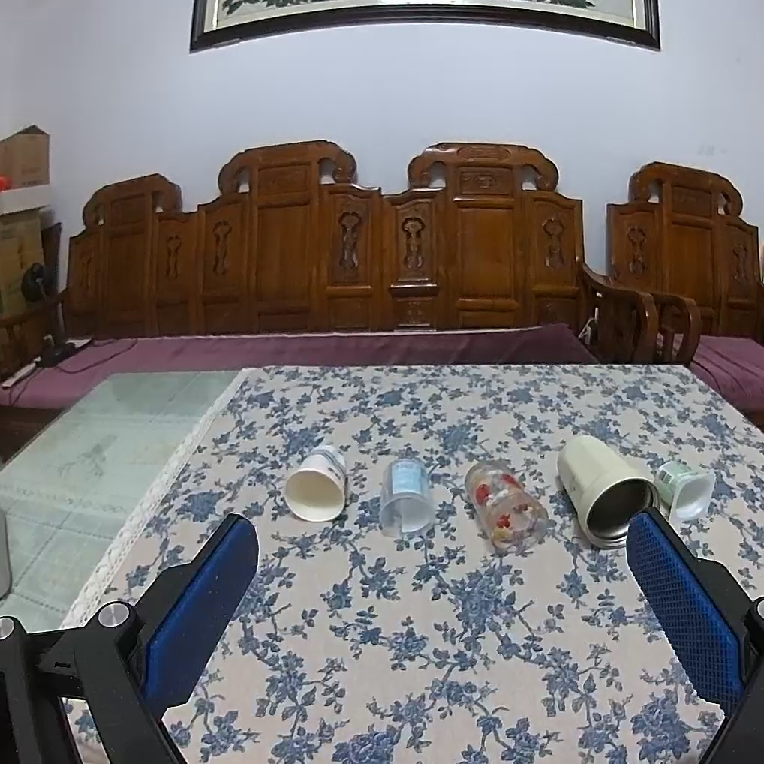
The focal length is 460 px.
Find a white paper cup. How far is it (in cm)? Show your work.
Location: (317, 486)
Endpoints: (285, 483), (347, 483)
Span in pixels = 347 - 285 = 62 px
Actual span ≈ 7.1 cm
Distance from the camera = focal length · actual span / span in pixels = 460 · 7.1 / 62 = 52.7 cm
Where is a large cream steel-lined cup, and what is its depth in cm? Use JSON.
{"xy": [604, 486], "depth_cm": 44.3}
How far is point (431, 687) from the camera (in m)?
0.317
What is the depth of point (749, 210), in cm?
150.5
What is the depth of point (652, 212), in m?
1.514
